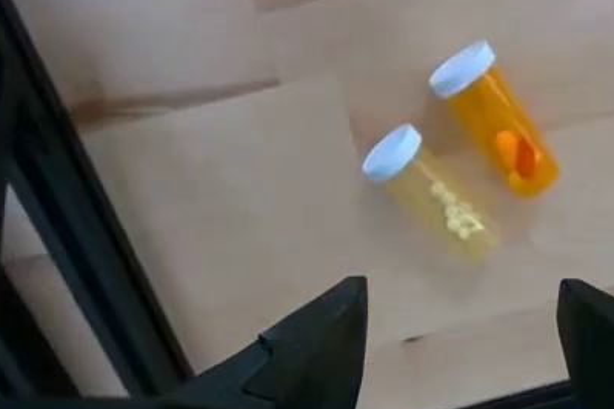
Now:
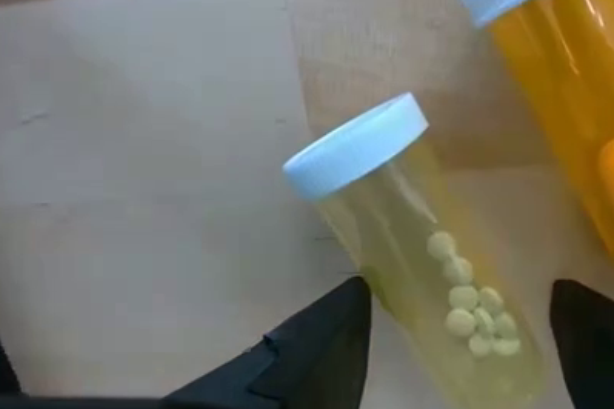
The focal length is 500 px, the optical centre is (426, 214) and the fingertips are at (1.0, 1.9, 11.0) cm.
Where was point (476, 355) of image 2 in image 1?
[459, 237]
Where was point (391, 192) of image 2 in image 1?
[415, 171]
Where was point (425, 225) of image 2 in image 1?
[428, 182]
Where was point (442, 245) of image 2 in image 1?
[438, 189]
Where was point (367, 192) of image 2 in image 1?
[404, 174]
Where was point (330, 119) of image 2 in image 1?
[366, 139]
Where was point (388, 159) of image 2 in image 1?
[412, 157]
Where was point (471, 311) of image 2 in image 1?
[457, 217]
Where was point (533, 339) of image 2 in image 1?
[488, 223]
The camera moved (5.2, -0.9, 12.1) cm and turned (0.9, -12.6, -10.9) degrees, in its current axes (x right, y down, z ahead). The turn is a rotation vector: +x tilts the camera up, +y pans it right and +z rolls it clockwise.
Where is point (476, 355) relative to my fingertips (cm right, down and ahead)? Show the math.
Match in image 1: (459, 237)
Lens distortion: small
Corrected for the turn = (459, 237) rotated by (-0.9, 12.6, 10.9) degrees = (566, 263)
Shift in y = 263 - 355 = -92 px
Pixels from centre = 263 - 214 = 49 px
Depth = (focal length * move down - pixels from centre * move ahead) / shift = (500 * (-0.9) - 49 * 12.1) / (-92) = (-450 - 592.9) / (-92) = -1042.9 / (-92) = 11.3 cm
Right of the camera = (x - centre x) * depth / focal length = (476 - 426) * 11.3 / 500 = 1.1 cm
Down from the camera = (y - centre y) * depth / focal length = (355 - 214) * 11.3 / 500 = 3.2 cm
Offset = (right, down, depth) - fingertips = (1.1, 3.2, 11.3) - (1.0, 1.9, 11.0) = (0.1, 1.3, 0.3) cm
Between the fingers? maybe
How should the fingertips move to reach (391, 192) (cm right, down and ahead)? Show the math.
Match in image 1: (415, 171)
Lens distortion: small
Corrected for the turn = (415, 171) rotated by (-0.9, 12.6, 10.9) degrees = (533, 187)
Shift in x = 533 - 391 = 142 px
Pixels from centre = 533 - 426 = 107 px
Depth = (focal length * move right - pixels from centre * move ahead) / shift = (500 * 5.2 - 107 * 12.1) / 142 = (2600 - 1294.7) / 142 = 1305.3 / 142 = 9.2 cm
Right of the camera = (x - centre x) * depth / focal length = (391 - 426) * 9.2 / 500 = -0.6 cm
Down from the camera = (y - centre y) * depth / focal length = (192 - 214) * 9.2 / 500 = -0.4 cm
Offset = (right, down, depth) - fingertips = (-0.6, -0.4, 9.2) - (1.0, 1.9, 11.0) = (-1.6, -2.3, -1.8) cm
Between the fingers? no
